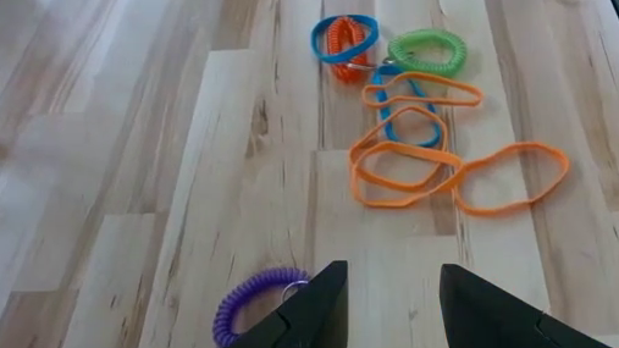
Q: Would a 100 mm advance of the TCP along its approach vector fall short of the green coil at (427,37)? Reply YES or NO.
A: YES.
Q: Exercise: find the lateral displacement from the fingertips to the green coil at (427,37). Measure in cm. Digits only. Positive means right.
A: 4.0
